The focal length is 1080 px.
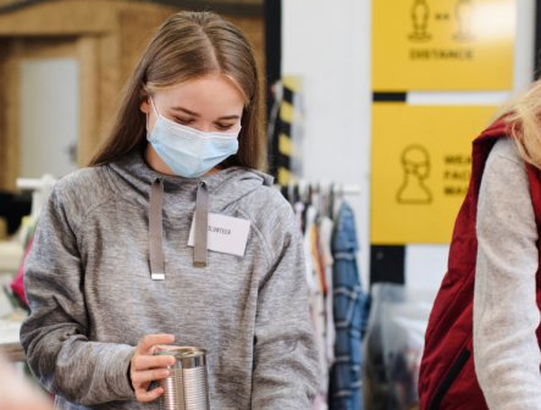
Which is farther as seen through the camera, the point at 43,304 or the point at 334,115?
the point at 334,115

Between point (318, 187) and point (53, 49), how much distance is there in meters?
6.99

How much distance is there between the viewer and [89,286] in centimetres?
182

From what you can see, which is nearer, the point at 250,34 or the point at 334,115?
the point at 334,115

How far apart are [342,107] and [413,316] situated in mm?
858

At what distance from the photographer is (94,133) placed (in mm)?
10019

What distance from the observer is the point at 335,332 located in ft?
12.4

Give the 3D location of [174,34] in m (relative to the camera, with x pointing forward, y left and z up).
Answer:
(1.85, 0.17, 0.29)

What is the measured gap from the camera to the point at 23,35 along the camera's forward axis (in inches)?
406

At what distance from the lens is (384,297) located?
169 inches

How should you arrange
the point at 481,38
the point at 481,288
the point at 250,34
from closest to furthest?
the point at 481,288 < the point at 481,38 < the point at 250,34

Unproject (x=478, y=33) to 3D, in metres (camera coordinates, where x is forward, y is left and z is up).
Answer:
(4.25, -0.80, 0.66)

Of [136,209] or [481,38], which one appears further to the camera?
[481,38]

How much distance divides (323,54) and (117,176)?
250 cm

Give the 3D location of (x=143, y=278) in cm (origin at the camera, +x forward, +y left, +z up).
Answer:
(180, 21, -12)

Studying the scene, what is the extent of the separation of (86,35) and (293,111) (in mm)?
6311

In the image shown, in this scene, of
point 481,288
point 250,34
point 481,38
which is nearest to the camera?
point 481,288

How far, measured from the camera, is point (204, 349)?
1627 mm

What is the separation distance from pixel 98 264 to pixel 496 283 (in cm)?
66

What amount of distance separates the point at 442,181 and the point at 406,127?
253mm

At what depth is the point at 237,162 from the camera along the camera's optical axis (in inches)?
78.1

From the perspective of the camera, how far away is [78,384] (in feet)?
5.61

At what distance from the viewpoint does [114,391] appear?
5.45ft
